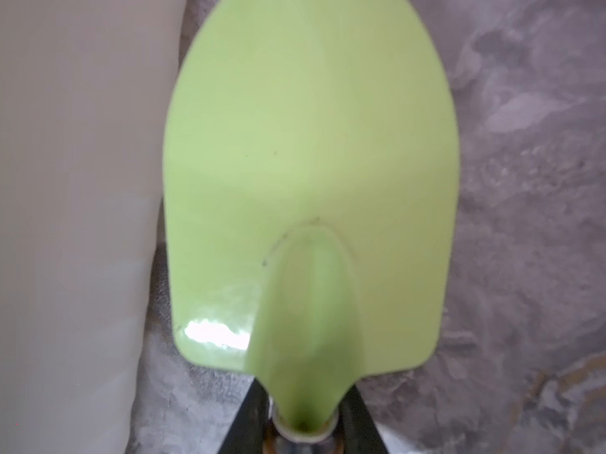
Does the table at (x=569, y=201) lie farther from the camera than the point at (x=169, y=309)? (yes/no)
no

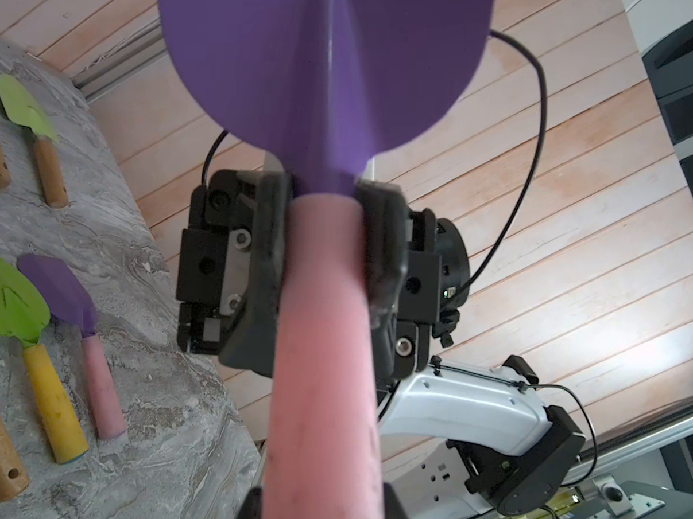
Does the purple blade at (x=326, y=39) lie farther from the camera than the point at (x=603, y=411)? (yes/no)
no

